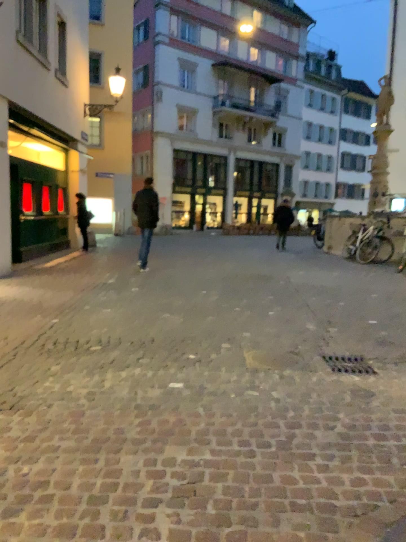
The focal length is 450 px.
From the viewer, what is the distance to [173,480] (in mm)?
2127

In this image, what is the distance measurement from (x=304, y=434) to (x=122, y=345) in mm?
2121

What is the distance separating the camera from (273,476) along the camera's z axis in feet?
7.09

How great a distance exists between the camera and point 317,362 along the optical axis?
383 cm

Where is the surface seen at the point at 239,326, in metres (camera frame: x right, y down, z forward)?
(0.40, 0.66, 4.90)

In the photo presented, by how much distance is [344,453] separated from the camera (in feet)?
7.78

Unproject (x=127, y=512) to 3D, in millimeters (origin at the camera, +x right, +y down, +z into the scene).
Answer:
(-320, 1049, 1912)

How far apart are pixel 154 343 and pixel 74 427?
5.58 feet

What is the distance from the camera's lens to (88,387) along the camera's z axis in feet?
10.6

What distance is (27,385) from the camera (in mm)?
3275

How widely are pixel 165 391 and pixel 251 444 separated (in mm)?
896

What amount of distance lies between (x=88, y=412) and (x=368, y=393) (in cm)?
190

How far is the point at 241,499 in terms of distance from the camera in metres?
1.99

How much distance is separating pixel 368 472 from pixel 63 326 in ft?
11.5

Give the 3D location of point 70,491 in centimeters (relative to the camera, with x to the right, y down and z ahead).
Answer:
(-60, 103, 206)

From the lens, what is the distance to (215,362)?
12.4ft

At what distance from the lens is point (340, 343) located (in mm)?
4375
